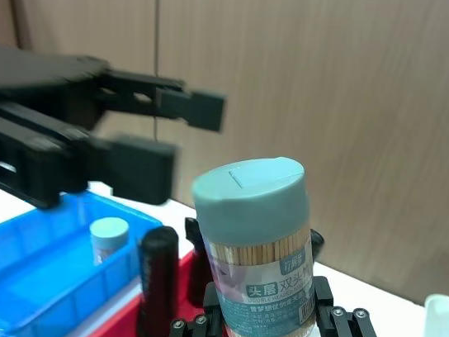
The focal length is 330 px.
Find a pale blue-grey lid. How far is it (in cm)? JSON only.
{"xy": [251, 201], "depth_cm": 10.6}
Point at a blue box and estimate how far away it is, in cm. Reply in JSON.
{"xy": [51, 283], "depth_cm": 45.2}
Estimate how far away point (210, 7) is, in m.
0.522
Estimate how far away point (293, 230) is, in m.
0.116
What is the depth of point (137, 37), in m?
0.603
